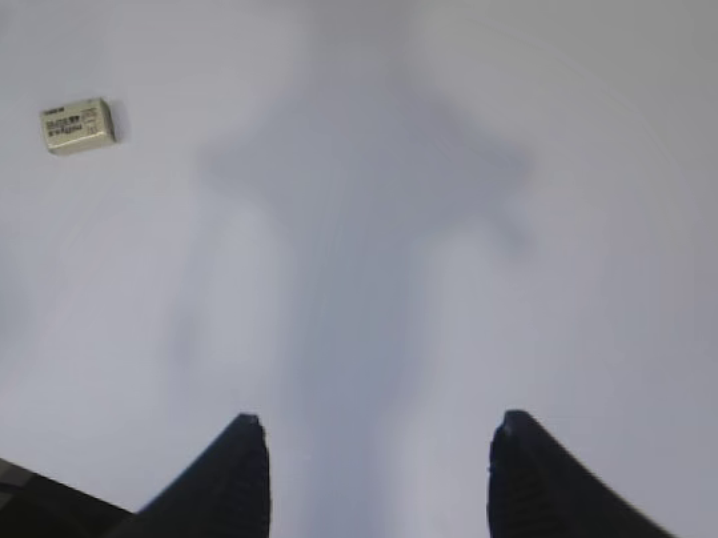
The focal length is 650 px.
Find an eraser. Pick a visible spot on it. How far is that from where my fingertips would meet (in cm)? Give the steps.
Where the fingertips would meet: at (374, 432), depth ≈ 12.1 cm
Eraser: at (79, 127), depth ≈ 34.0 cm
Forward = object depth − fingertip depth = 34.0 − 12.1 = 21.9 cm
Right of the fingertips ≈ -15.4 cm
Down from the fingertips ≈ -11.2 cm
Total distance = √(forward² + right² + down²) = √(21.9² + (-15.4)² + (-11.2)²) = 29.0 cm
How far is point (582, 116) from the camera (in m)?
0.341
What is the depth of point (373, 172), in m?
0.344
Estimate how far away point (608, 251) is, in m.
0.338
